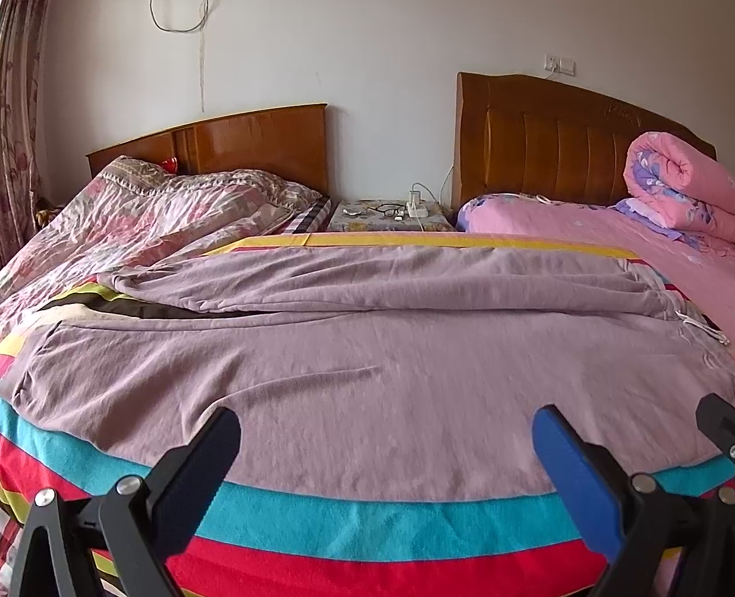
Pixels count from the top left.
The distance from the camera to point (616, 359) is 273 mm.
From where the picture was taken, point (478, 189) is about 1442 mm away.
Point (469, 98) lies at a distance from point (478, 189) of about 412 mm.
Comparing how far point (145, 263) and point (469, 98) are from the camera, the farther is point (469, 98).
